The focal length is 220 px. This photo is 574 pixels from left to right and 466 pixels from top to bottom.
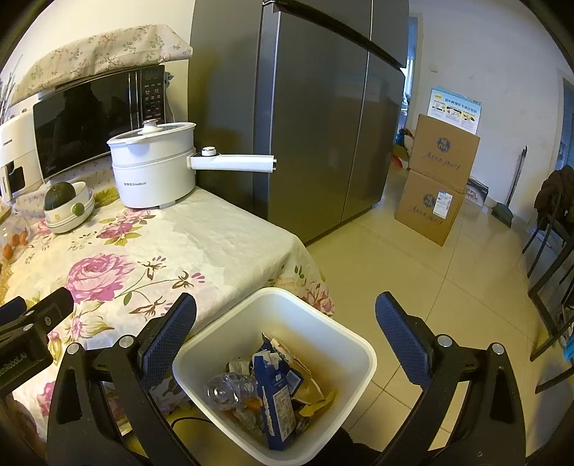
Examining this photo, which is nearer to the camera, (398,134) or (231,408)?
(231,408)

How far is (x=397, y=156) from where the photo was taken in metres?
2.06

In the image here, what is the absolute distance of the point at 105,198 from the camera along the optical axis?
1.594 feet

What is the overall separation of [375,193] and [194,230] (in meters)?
0.99

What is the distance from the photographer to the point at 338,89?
553 mm

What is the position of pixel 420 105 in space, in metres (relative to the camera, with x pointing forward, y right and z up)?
(1.824, 1.484, 1.429)

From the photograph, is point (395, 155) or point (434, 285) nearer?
point (434, 285)

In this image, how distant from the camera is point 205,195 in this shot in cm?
52.6

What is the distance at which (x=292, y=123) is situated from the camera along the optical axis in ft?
1.67

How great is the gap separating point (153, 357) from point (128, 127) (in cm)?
68.5

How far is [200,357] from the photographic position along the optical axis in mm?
271

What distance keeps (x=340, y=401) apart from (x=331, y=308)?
0.27 meters

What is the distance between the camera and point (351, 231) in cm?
99.4

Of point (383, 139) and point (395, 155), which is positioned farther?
point (395, 155)

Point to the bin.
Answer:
[323, 322]

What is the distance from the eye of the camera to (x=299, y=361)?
1.216 feet

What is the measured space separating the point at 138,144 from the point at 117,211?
20.0 centimetres

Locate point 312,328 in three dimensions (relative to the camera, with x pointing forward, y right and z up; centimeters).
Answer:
(33.8, 4.2, -15.4)
